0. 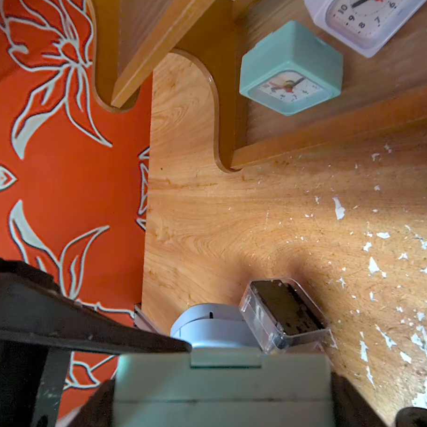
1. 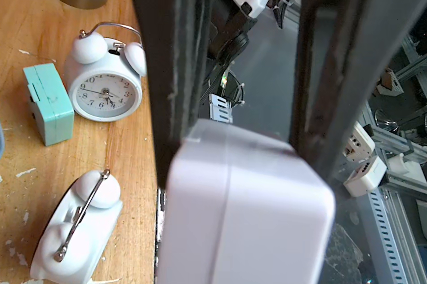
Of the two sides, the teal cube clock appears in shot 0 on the right.
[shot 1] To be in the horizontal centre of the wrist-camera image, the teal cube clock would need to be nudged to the right.
